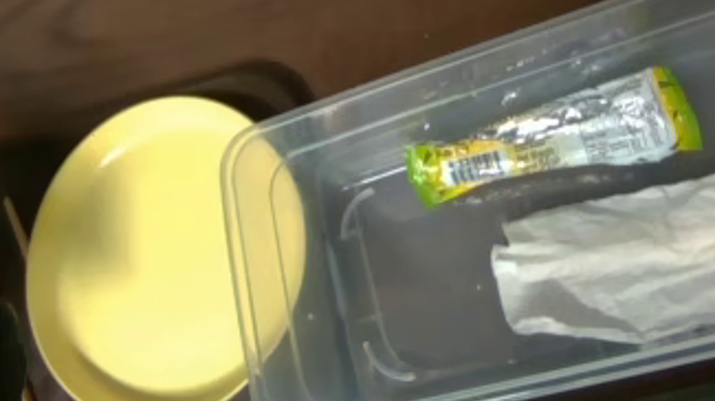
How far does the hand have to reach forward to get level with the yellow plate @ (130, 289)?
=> 11 in forward.
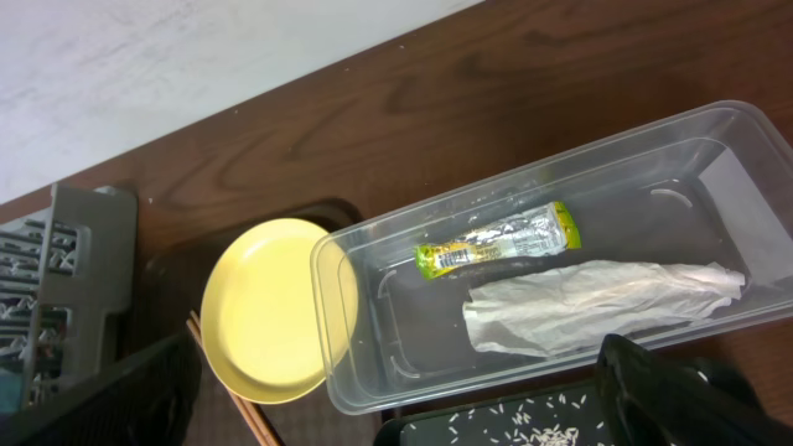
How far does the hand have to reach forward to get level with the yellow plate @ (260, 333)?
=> 11 in forward.
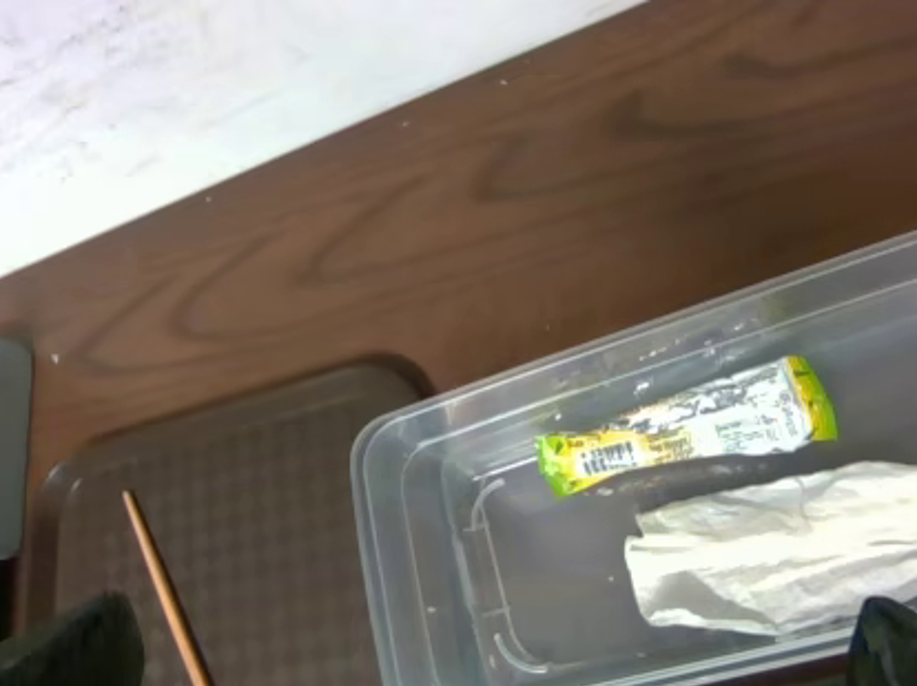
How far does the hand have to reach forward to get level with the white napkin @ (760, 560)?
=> 7 in forward.
